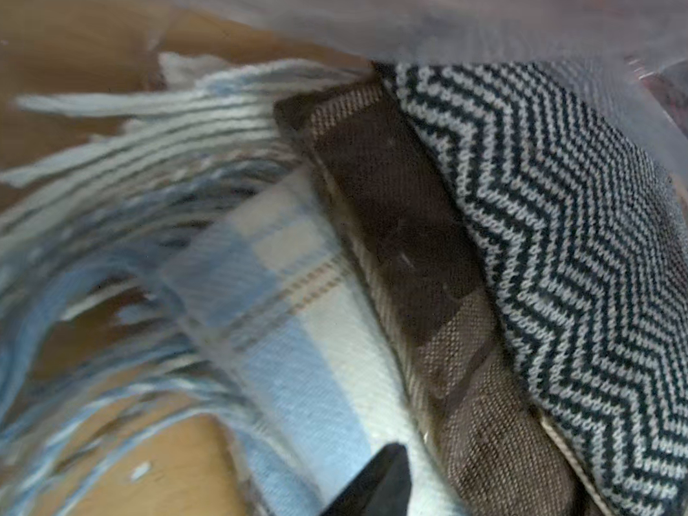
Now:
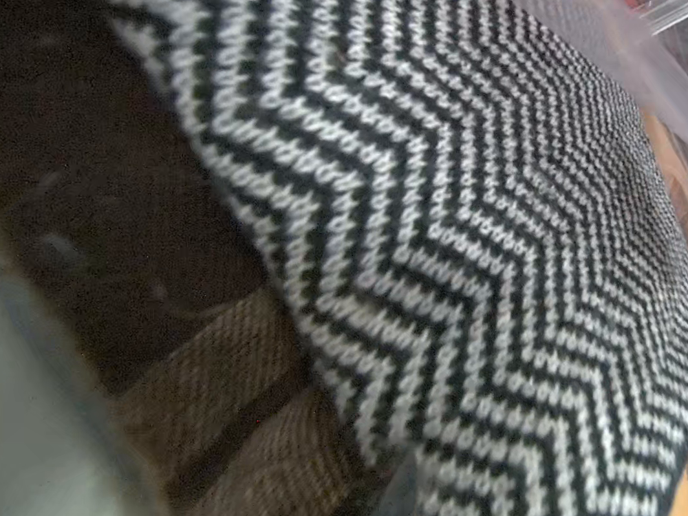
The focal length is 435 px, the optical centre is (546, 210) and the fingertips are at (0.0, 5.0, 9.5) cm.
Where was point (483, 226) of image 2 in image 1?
[599, 251]
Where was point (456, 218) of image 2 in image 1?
[586, 246]
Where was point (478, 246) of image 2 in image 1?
[597, 263]
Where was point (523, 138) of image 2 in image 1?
[614, 190]
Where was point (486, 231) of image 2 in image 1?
[600, 253]
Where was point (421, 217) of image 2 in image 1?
[571, 245]
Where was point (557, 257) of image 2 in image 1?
[636, 271]
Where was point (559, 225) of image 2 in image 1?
[635, 250]
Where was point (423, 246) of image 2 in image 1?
[571, 263]
